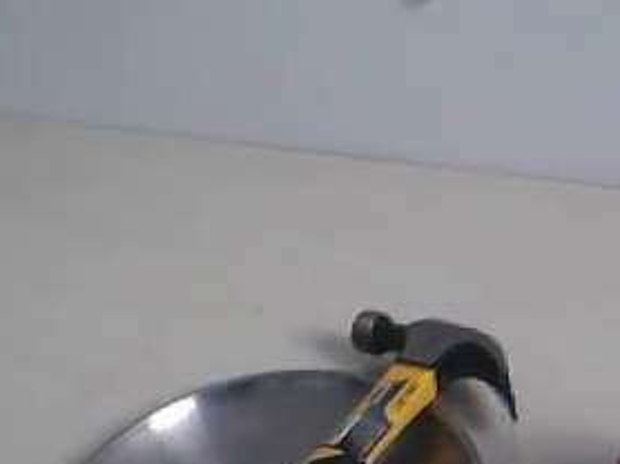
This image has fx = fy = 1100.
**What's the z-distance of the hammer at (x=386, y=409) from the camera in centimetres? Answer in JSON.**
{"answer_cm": 52.8}

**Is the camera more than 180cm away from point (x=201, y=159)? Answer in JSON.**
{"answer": false}

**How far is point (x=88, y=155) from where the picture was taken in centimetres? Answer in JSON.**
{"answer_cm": 93.3}

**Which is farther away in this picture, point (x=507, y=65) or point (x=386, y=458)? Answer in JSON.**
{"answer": "point (x=507, y=65)"}

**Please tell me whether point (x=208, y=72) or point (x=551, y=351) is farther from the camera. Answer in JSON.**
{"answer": "point (x=208, y=72)"}

